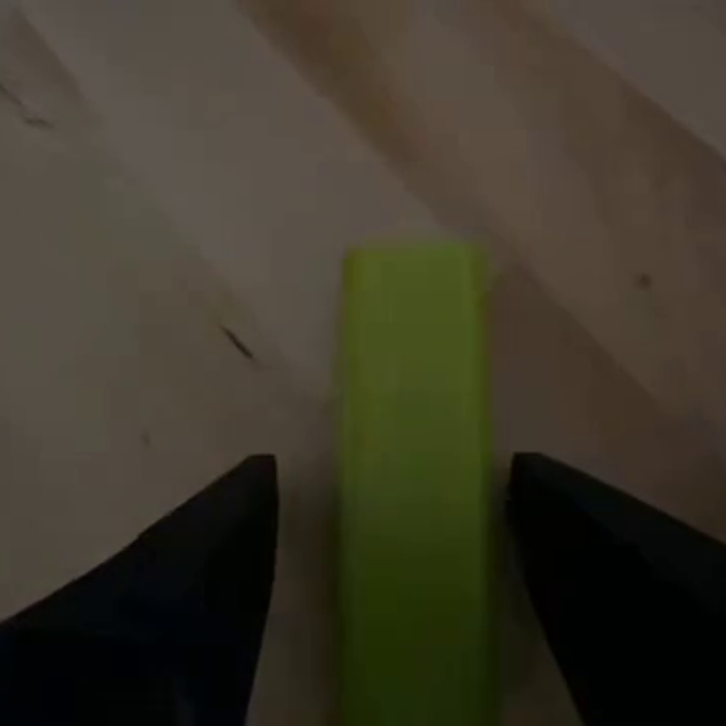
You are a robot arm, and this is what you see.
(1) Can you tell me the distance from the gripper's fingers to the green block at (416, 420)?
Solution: 1.5 cm
